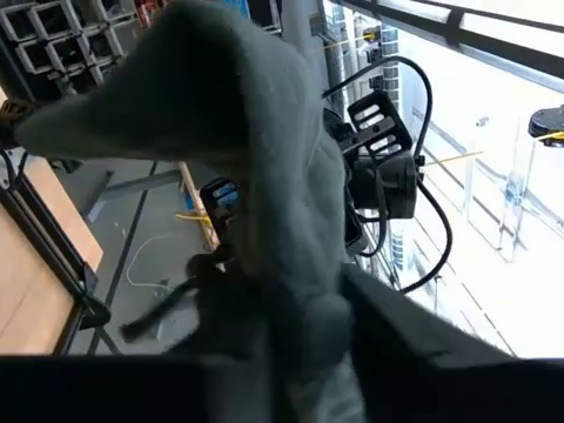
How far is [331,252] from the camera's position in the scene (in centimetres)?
10.1

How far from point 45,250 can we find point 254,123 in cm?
78.4

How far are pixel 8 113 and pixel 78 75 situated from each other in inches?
67.01

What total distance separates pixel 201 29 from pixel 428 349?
89 mm

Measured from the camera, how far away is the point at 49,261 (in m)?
0.733

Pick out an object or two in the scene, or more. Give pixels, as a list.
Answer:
- hat (243, 140)

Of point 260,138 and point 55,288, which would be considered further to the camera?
point 55,288

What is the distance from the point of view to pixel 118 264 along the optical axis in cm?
280.4

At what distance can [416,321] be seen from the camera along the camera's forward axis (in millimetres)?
70

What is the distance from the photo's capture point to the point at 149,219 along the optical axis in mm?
3673

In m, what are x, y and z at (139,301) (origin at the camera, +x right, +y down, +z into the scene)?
(-1.162, 0.730, 3.029)

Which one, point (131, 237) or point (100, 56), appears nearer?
point (100, 56)

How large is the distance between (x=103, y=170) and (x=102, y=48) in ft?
3.700

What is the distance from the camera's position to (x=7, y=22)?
1.861 m

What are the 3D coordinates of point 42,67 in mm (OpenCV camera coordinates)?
(-1283, -770, 1977)

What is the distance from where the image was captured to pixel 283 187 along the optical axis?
0.092m

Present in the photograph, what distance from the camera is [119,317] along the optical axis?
8.683ft
